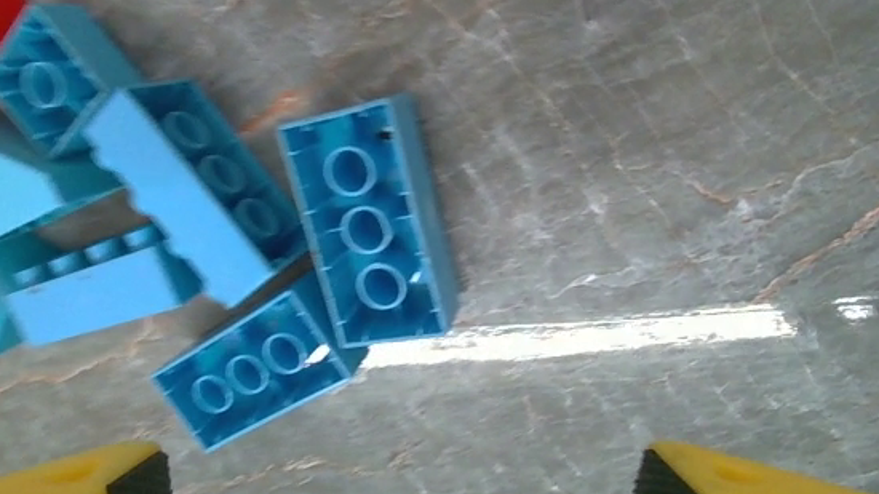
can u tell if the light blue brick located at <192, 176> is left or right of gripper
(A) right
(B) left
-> (B)
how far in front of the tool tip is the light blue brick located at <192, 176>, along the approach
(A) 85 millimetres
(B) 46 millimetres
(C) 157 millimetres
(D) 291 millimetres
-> (A)
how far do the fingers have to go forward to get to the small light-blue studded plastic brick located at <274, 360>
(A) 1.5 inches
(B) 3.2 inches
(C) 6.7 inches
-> (B)
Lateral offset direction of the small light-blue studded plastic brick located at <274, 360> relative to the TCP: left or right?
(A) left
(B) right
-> (A)
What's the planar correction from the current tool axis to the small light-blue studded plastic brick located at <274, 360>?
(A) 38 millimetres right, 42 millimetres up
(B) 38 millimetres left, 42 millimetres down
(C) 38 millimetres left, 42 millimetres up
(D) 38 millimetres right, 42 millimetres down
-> (B)
